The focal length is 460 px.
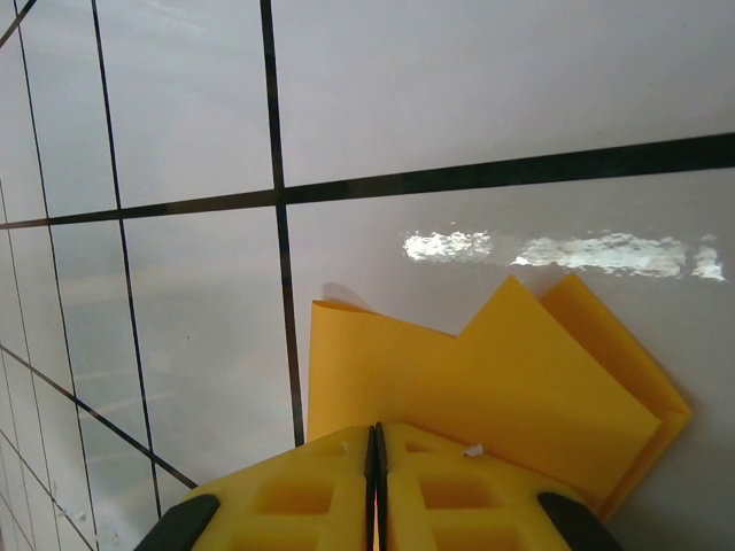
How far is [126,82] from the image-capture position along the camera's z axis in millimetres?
153

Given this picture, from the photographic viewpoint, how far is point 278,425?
0.122m

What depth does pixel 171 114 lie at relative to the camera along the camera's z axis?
13.6 centimetres

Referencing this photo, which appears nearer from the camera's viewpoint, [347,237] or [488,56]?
[488,56]

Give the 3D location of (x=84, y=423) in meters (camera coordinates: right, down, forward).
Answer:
(-0.157, 0.079, 0.249)

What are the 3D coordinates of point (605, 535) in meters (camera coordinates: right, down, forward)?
(0.028, 0.030, 0.053)

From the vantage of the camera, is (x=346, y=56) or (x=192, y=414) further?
(x=192, y=414)

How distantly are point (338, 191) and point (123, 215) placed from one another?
11.7 cm

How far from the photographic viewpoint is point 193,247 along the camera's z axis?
0.139 meters

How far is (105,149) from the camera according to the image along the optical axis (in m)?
0.175

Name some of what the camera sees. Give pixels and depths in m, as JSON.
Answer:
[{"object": "layered paper", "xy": [517, 390], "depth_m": 0.073}]

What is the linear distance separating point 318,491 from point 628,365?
4.9 cm

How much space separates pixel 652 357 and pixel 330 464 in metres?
0.049

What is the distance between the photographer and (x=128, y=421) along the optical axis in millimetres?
201

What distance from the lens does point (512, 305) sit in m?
0.072

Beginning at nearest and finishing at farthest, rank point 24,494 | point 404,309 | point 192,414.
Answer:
point 404,309
point 192,414
point 24,494

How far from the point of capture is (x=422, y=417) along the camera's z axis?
8.7 centimetres

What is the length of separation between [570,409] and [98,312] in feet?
0.682
